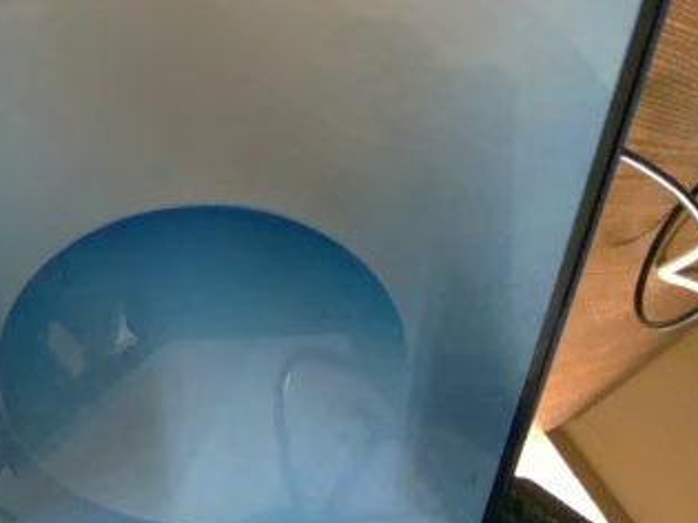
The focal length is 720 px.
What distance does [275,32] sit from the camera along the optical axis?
0.207 ft

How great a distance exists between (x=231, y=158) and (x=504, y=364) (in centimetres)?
3.9

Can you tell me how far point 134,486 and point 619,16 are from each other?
7.3cm

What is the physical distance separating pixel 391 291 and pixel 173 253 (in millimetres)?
23

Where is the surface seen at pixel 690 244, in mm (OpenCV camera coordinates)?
(220, -11, 521)

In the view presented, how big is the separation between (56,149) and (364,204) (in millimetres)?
30

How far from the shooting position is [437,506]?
95 millimetres

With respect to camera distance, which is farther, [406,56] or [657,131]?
[657,131]

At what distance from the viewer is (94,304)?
0.241ft

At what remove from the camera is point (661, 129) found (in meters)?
0.34

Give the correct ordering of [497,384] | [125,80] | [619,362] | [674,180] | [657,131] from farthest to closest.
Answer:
[619,362]
[674,180]
[657,131]
[497,384]
[125,80]

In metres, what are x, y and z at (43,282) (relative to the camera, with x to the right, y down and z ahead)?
(-0.032, 0.002, 0.071)

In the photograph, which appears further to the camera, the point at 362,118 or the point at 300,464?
the point at 300,464

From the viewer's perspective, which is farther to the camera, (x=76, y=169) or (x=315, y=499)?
(x=315, y=499)

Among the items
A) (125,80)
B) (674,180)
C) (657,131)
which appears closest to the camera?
(125,80)

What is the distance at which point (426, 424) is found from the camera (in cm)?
8.8

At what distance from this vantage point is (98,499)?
86 millimetres

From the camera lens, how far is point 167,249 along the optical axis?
7.2cm

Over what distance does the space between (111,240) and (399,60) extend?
0.03 meters

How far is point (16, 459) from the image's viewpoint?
0.266 ft

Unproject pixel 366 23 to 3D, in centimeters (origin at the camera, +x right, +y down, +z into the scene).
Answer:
(0.1, -2.1, 6.4)

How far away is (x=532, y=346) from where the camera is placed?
85 mm
